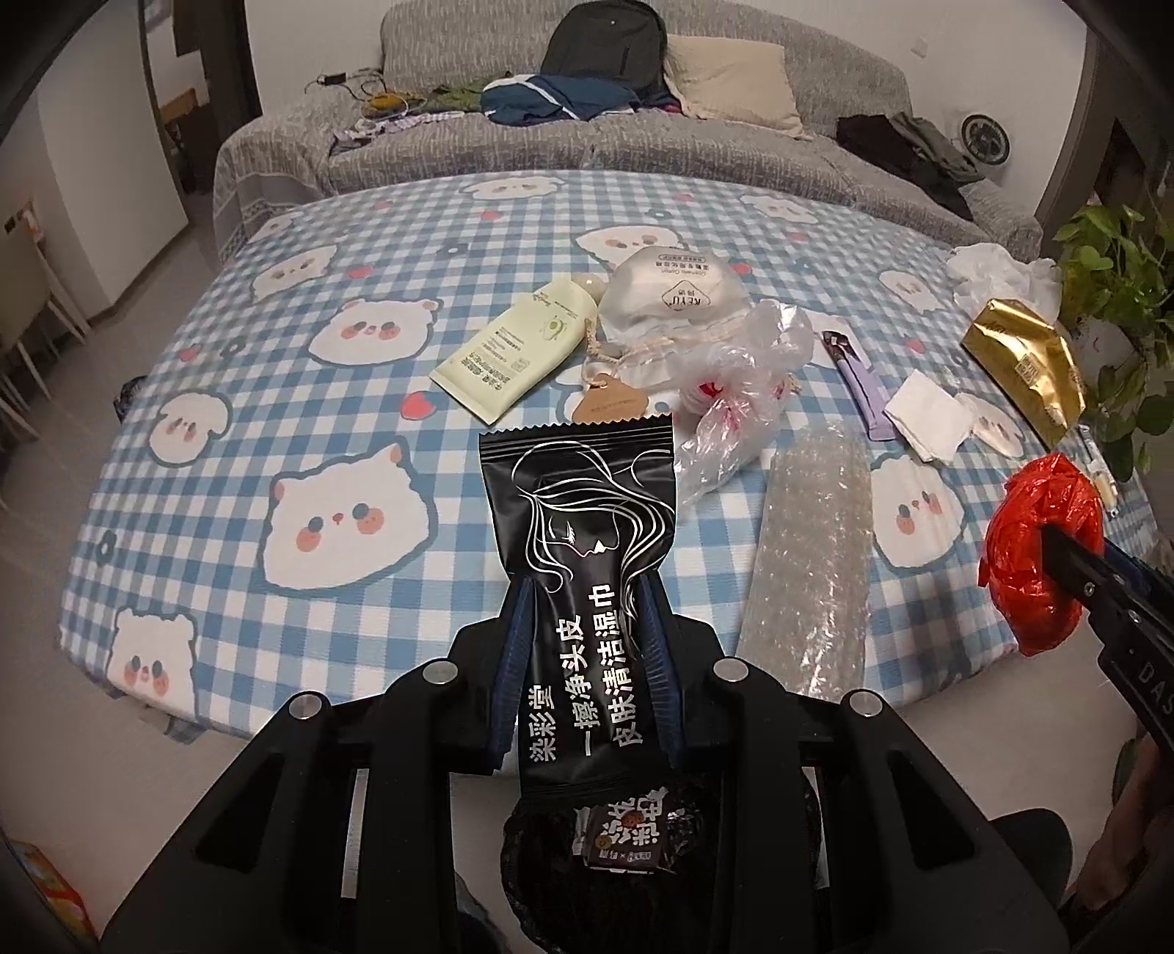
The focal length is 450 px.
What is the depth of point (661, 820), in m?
0.450
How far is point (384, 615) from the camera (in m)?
0.189
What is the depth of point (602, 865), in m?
0.412
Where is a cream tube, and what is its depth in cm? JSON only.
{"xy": [532, 336], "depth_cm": 26.8}
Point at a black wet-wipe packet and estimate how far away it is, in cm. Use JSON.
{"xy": [580, 498], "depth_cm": 13.6}
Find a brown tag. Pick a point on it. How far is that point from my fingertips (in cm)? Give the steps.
Where the fingertips would meet: pixel (582, 599), depth: about 13.1 cm
Brown tag: pixel (609, 402), depth: about 25.2 cm
Forward = object depth - fingertip depth = 25.2 - 13.1 = 12.1 cm
Right of the fingertips: about 1.5 cm
Down from the fingertips: about -8.0 cm
Straight-line distance = sqrt(forward^2 + right^2 + down^2) = sqrt(12.1^2 + 1.5^2 + (-8.0)^2) = 14.6 cm
